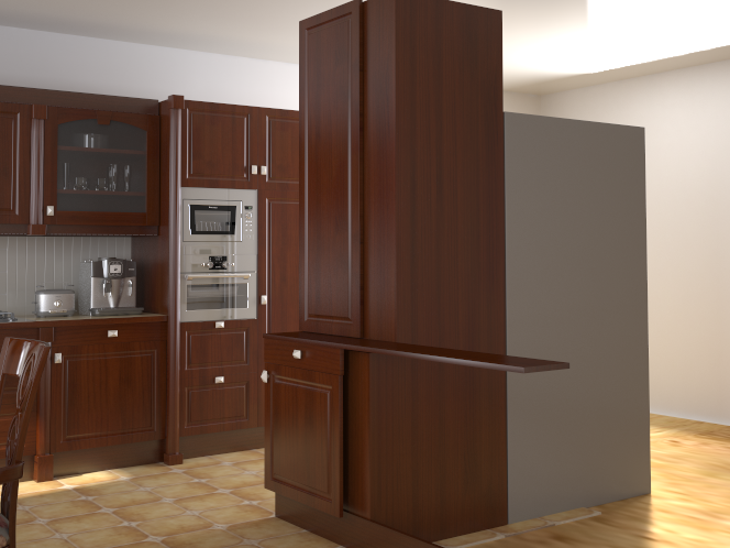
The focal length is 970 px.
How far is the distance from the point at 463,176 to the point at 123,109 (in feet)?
7.81

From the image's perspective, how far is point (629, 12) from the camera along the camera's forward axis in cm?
510

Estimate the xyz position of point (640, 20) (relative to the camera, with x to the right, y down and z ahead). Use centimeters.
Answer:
(154, -142, 527)

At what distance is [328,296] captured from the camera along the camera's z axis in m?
4.20

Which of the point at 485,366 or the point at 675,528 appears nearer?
the point at 485,366

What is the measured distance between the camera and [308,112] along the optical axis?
4335mm

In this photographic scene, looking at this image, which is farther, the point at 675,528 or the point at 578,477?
the point at 578,477

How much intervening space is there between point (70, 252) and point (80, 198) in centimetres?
55

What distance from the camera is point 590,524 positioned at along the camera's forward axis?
4147 millimetres

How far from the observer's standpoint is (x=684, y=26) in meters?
5.41

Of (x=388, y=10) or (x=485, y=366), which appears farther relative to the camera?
(x=388, y=10)

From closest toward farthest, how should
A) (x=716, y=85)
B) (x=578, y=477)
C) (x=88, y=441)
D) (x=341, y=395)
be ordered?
(x=341, y=395)
(x=578, y=477)
(x=88, y=441)
(x=716, y=85)

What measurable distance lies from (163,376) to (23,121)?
1557 mm

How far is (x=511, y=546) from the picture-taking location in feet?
12.7

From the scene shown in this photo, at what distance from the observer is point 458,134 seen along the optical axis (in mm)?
3971

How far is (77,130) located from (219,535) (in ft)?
7.97

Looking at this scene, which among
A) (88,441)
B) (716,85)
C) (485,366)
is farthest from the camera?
(716,85)

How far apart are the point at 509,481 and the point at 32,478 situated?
253cm

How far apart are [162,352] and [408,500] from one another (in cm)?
215

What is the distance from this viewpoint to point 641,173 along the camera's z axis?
4.60 meters

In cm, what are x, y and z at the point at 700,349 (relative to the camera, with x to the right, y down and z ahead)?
(231, 52, 660)

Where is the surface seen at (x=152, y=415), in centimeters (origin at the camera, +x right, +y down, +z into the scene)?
(-116, 77, 551)

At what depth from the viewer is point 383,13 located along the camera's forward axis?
3858 millimetres
